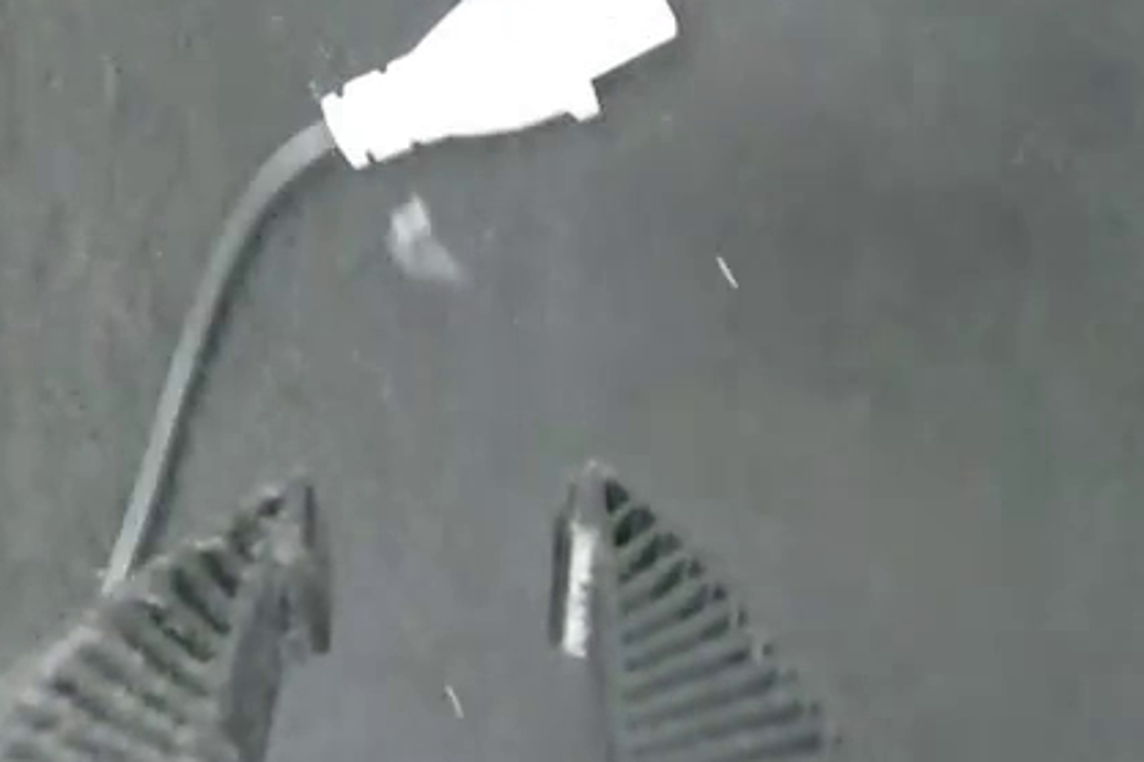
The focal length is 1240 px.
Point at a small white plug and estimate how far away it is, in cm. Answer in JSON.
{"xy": [519, 53], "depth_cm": 18.8}
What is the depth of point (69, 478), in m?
0.198
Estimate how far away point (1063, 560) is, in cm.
20.8
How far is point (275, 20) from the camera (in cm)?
18.9
